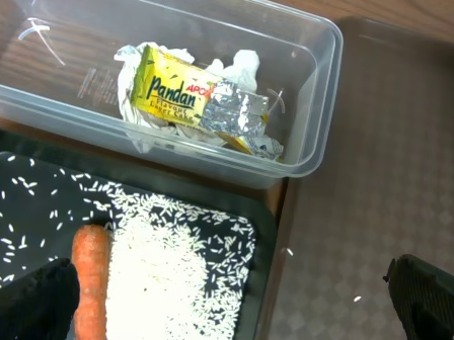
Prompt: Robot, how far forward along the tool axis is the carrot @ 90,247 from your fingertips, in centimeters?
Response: Roughly 12.5 centimeters.

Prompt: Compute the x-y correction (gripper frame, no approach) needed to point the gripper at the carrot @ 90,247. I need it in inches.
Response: Left 4.2 inches, then down 3.9 inches.

